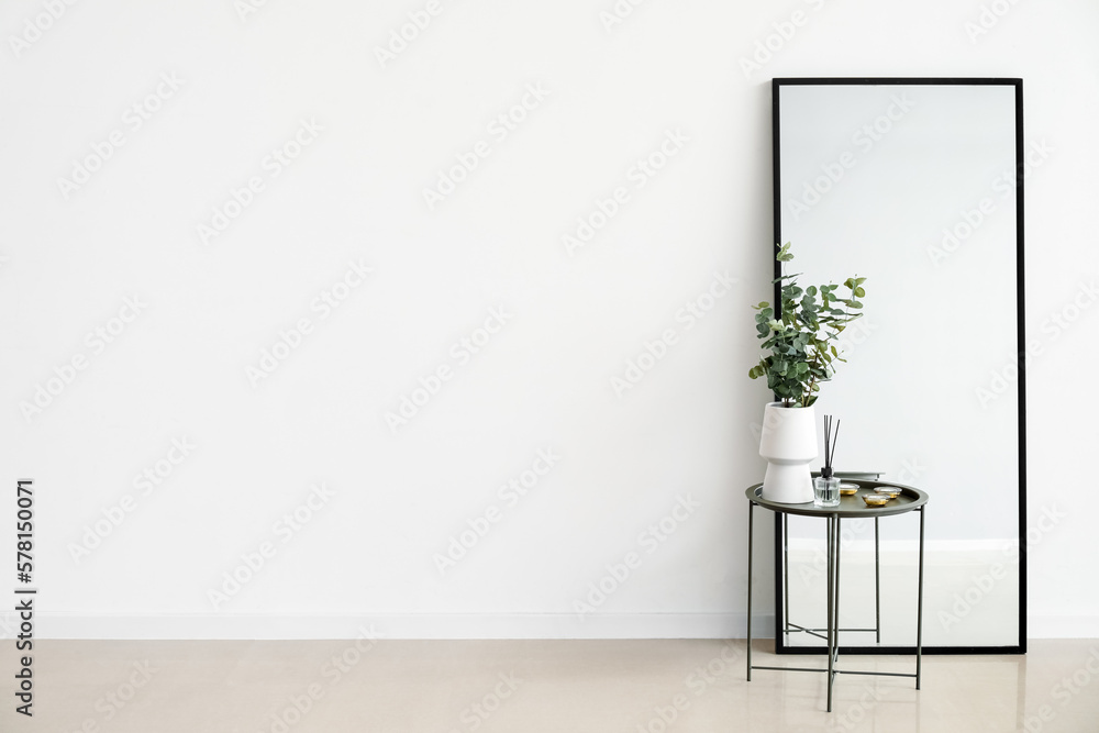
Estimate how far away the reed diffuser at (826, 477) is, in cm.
255.3
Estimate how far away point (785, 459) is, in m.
2.566
